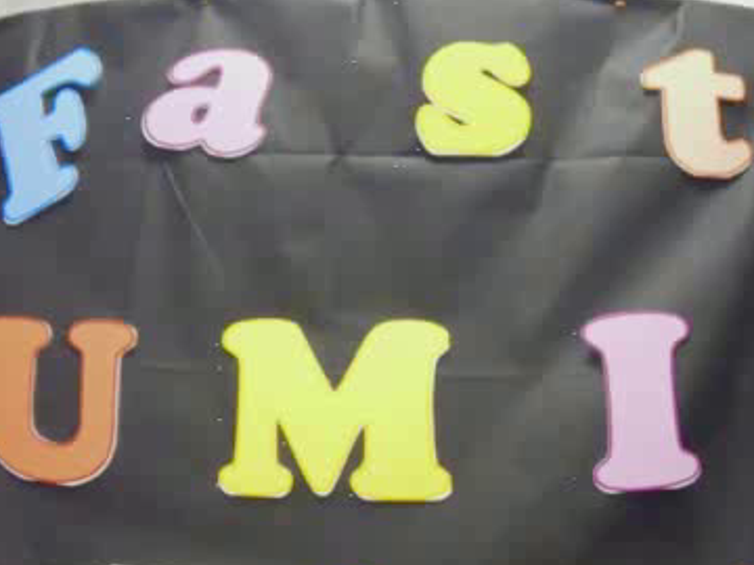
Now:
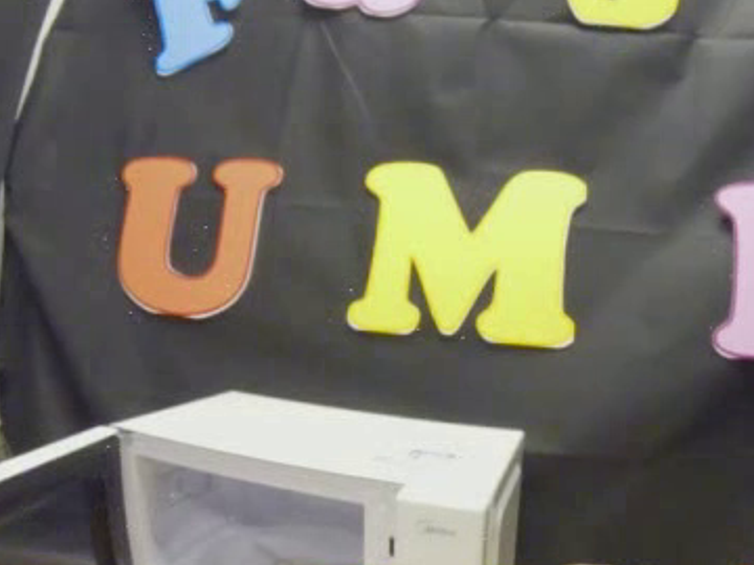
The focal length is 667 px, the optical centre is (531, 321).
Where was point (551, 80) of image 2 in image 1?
[404, 220]
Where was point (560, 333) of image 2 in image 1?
[436, 486]
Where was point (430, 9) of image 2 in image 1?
[275, 147]
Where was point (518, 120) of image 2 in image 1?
[372, 266]
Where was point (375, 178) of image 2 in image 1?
[231, 337]
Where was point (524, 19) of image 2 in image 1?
[373, 154]
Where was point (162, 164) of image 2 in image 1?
[16, 324]
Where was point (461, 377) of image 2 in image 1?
[342, 537]
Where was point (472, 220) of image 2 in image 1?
[334, 377]
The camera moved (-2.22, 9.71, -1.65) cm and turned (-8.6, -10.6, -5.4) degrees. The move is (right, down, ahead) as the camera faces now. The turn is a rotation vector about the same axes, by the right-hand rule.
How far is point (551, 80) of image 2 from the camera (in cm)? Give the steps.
Match in image 1: (404, 220)
Lens distortion: too large to triangulate
Depth ≈ 100.3 cm
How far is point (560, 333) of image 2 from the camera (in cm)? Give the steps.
Match in image 1: (436, 486)
Lens distortion: too large to triangulate
Depth ≈ 99.1 cm
